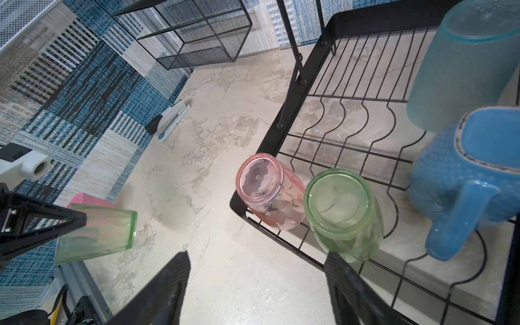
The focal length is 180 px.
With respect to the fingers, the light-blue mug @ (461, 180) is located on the right.
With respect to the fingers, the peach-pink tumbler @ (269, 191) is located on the right.
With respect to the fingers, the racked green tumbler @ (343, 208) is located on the right.
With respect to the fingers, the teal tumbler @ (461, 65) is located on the right.
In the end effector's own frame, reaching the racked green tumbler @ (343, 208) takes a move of 7.9 cm to the right, 2.5 cm down and 7.2 cm forward.
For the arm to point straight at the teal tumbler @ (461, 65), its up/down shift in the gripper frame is 8.7 cm up.
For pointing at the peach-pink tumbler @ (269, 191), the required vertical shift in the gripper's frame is down.
